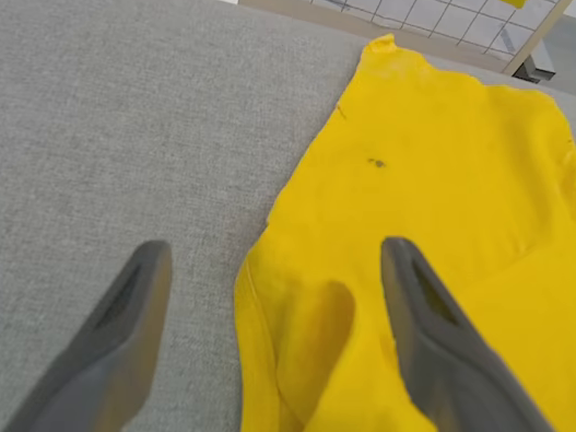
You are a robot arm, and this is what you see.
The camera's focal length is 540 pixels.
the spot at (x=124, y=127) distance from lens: 8 in.
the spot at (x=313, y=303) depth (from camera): 7 in.
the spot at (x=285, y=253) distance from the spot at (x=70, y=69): 5 in.
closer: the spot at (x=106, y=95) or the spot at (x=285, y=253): The spot at (x=285, y=253).
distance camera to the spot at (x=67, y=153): 8 in.
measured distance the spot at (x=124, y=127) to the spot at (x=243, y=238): 3 in.
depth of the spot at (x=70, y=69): 9 in.
